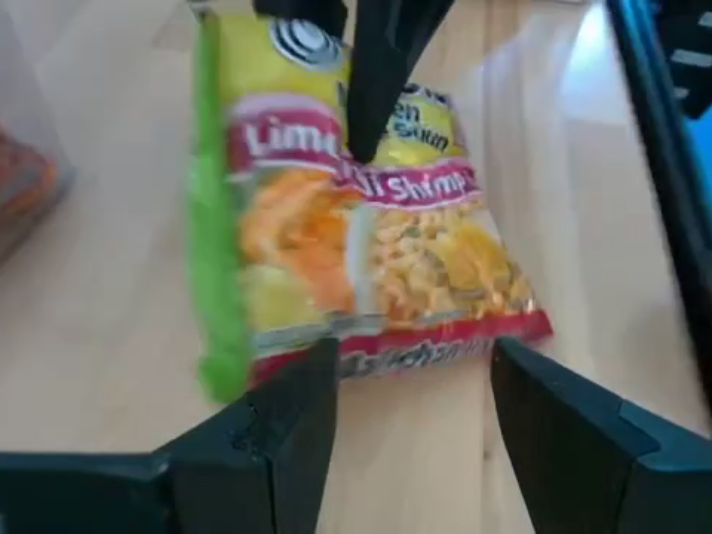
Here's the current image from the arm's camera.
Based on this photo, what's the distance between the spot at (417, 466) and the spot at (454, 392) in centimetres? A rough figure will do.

Looks like 3 cm.

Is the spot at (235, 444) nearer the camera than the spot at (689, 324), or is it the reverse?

The spot at (235, 444) is nearer.

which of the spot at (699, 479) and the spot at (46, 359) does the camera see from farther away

The farther one is the spot at (46, 359).

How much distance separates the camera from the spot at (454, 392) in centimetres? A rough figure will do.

Depth: 19 cm.

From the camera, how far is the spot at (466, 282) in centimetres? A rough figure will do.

Maybe 17 cm.

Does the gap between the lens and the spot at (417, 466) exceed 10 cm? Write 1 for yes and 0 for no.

1

